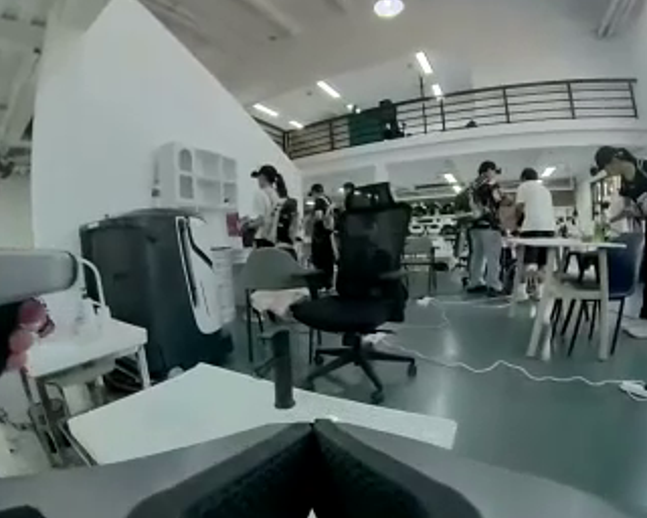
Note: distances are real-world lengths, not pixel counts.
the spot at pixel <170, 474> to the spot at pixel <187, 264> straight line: 180.6 centimetres
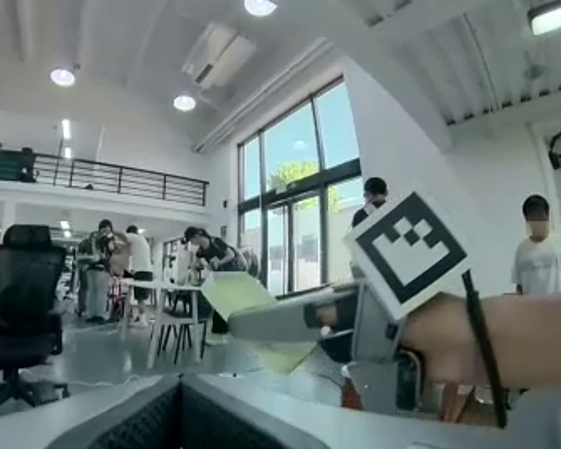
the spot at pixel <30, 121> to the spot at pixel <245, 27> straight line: 543.9 centimetres
